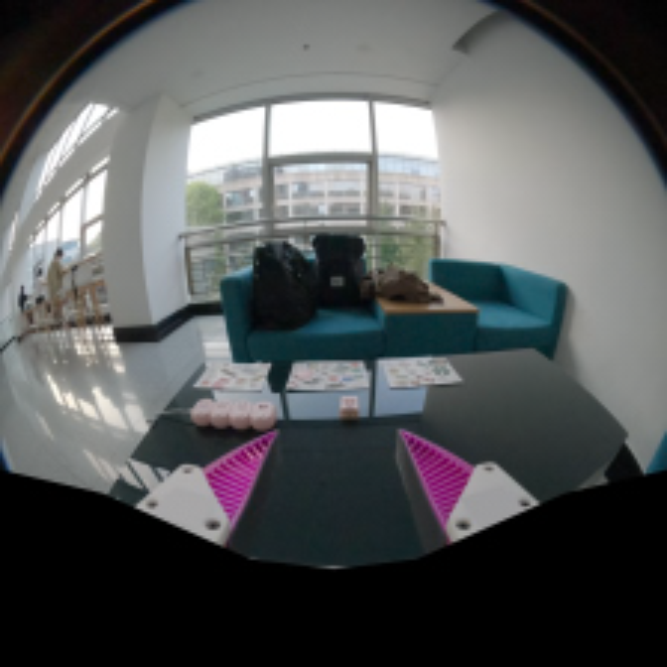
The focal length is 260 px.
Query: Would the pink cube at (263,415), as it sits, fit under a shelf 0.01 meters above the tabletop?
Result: Nope.
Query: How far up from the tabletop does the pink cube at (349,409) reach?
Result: Approx. 0.029 meters.
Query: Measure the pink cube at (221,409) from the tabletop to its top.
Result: Approx. 0.034 meters.
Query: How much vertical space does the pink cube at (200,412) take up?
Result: Approx. 0.034 meters.
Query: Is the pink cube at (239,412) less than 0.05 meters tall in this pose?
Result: Yep.
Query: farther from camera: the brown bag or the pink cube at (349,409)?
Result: The brown bag.
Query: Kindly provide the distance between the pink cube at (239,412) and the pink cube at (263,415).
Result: Approx. 0.056 meters.
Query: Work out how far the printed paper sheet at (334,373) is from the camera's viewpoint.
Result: Approx. 0.719 meters.
